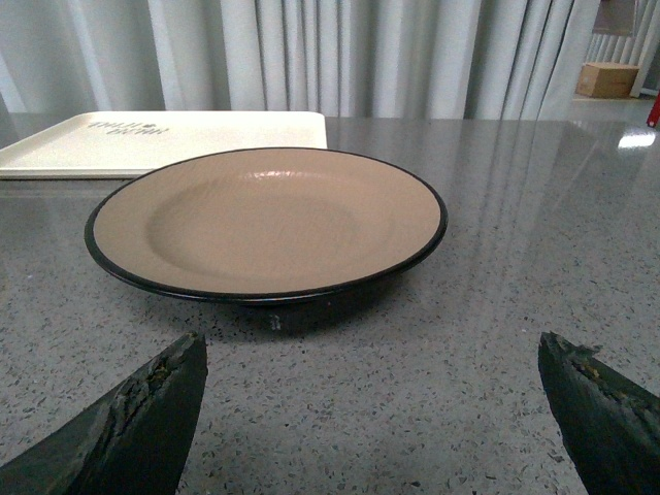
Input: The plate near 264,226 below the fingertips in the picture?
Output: No
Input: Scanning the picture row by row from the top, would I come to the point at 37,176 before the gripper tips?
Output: Yes
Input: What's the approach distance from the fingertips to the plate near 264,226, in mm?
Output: Approx. 189 mm
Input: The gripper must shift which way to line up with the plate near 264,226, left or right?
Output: Left
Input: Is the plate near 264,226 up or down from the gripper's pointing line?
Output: Down
